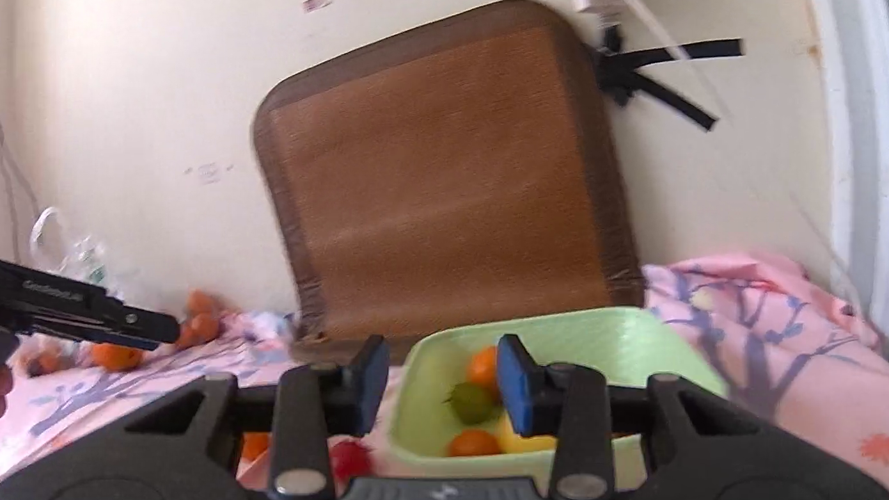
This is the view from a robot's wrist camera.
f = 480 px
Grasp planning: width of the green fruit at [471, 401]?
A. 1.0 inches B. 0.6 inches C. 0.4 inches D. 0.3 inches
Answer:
A.
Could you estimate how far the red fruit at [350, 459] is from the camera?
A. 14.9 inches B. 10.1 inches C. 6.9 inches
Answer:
B.
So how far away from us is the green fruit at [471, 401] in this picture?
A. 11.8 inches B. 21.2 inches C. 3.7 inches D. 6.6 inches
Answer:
A.
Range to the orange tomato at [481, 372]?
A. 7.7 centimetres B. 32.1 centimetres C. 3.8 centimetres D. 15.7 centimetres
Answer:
B.
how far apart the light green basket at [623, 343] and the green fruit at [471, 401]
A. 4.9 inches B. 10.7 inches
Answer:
A.
